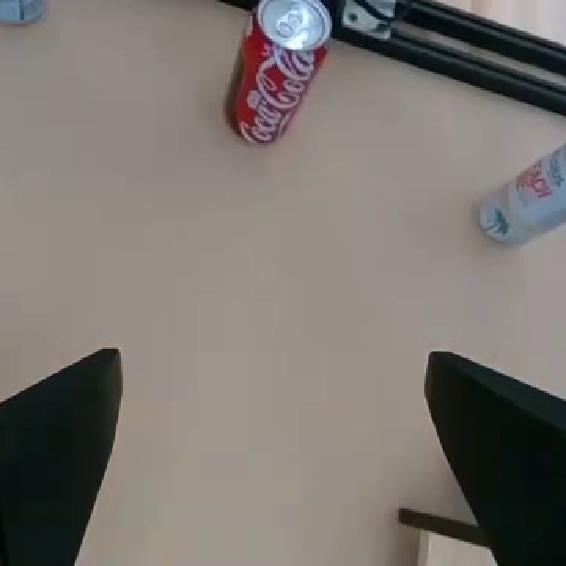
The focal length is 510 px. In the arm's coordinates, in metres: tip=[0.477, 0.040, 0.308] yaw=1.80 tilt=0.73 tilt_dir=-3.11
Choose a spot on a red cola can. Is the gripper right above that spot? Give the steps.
Red cola can: at (288, 30)
Where the gripper would land: (171, 443)
Gap right in the image ≈ 0.059 m
Gap up in the image ≈ 0.271 m
Image right, in the arm's axes = (cos(yaw), sin(yaw)) = (cos(1.80), sin(1.80)) = (-0.227, 0.974)
Image up, in the arm's axes = (-sin(yaw), cos(yaw)) = (-0.974, -0.227)
Move = gap right · image right + gap up · image up = 0.059 · (-0.227, 0.974) + 0.271 · (-0.974, -0.227) = (-0.277, -0.004) m
Target = tip + move = (0.477, 0.040) + (-0.277, -0.004) = (0.200, 0.036) m
Length of the move = √((-0.277)² + (-0.004)²) = 0.277 m
Lined up (within 0.02 m)? 0.277 ≥ 0.02, so no
